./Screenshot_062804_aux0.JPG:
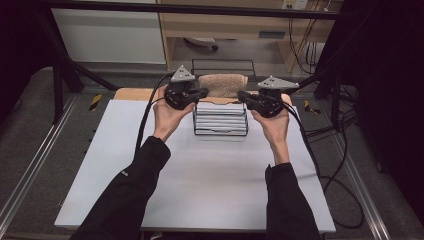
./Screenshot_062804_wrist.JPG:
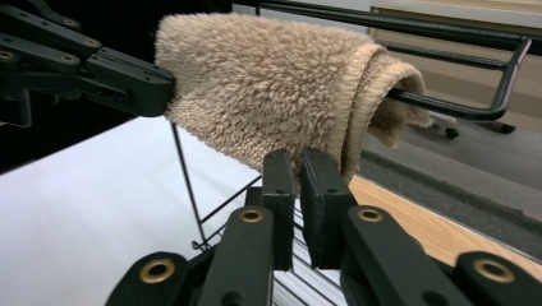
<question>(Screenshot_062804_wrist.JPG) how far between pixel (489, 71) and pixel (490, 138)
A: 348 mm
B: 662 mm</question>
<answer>B</answer>
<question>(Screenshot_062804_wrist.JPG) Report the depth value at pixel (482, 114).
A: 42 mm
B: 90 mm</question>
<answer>B</answer>
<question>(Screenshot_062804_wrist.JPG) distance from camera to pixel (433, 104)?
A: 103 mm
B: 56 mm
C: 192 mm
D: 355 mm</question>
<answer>A</answer>
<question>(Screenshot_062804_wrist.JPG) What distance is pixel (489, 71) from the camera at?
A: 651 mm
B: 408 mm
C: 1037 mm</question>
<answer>C</answer>
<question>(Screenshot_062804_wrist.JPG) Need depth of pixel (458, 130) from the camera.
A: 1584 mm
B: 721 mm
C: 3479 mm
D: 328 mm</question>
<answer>A</answer>
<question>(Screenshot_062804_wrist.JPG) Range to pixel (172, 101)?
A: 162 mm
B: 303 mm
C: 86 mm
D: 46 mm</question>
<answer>A</answer>
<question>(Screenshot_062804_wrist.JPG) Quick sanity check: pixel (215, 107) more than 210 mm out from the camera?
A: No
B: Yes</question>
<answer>A</answer>
